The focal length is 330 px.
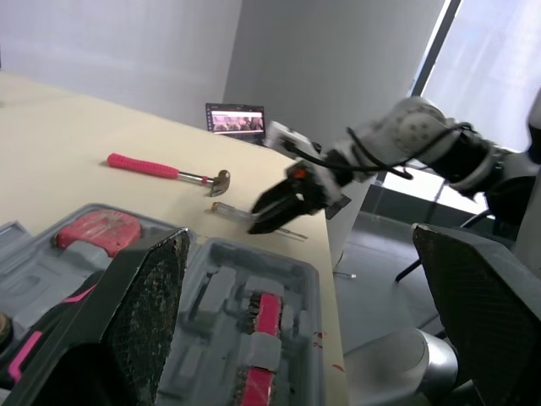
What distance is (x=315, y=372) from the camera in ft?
0.711

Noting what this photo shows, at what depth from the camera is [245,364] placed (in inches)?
8.32

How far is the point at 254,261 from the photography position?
0.321 metres

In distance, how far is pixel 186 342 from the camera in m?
0.226

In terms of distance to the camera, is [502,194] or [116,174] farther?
[116,174]

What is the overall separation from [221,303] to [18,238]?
165mm

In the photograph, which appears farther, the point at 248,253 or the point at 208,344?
the point at 248,253

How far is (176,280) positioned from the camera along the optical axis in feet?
0.299

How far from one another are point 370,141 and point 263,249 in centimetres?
16.8

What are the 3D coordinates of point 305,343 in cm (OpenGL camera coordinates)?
(2.3, -10.2, -24.2)

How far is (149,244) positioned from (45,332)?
0.170 meters

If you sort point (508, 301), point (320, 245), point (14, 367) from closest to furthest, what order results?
point (508, 301), point (14, 367), point (320, 245)

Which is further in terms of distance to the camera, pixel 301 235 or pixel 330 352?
pixel 301 235

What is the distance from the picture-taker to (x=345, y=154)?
1.256 feet

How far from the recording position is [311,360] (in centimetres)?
22.7

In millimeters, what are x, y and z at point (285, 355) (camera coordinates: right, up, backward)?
(8, -108, -235)

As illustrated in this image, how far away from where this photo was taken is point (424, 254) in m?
0.098

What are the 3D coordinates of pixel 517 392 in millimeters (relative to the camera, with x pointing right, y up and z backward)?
(44, -35, -60)

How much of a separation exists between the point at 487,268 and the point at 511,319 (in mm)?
11

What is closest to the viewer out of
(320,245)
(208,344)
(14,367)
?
(14,367)

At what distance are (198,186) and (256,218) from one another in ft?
0.412

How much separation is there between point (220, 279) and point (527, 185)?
0.308m

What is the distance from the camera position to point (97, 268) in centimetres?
25.7
